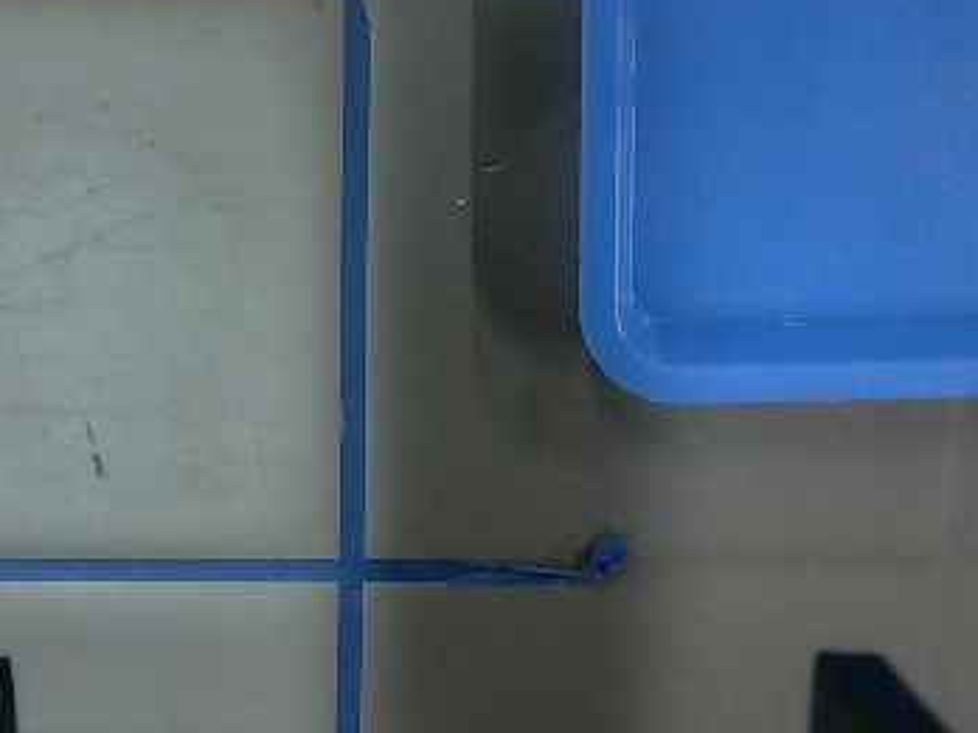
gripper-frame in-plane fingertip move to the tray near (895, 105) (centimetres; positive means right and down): 20.3, -5.6
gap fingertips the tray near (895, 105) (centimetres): 40.4
